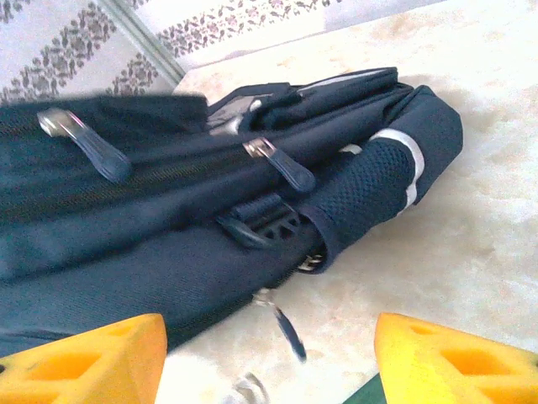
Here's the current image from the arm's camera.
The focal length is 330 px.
If x were measured rightward from the left edge, which of the silver zip slider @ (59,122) and the image centre would have the higher x, the object or the centre?
The centre.

If the photo were rotated a quarter turn clockwise, would the silver zip slider end up nearer the top or bottom?
Top.

